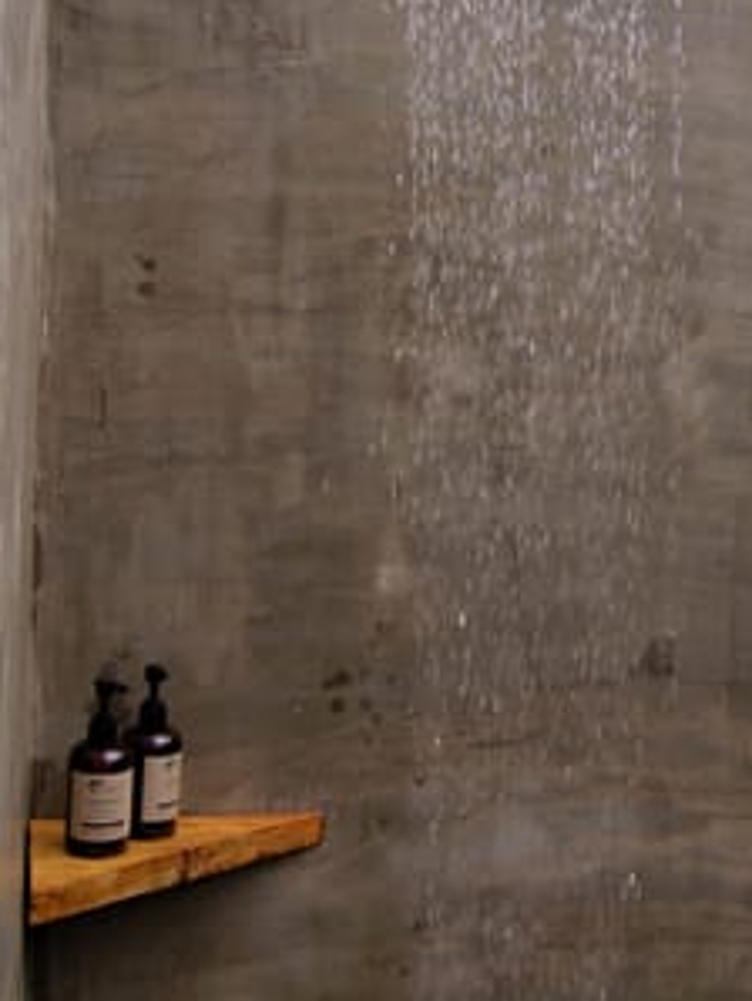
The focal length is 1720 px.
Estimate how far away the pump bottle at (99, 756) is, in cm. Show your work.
Endpoints: (105, 673), (97, 859)
Real span ~ 20.0 cm
Span in the image = sqrt((105 - 97)**2 + (859 - 673)**2) = 186 px
Distance from the camera = focal length * real span / span in the image = 1720 * 20.0 / 186 = 184.9 cm
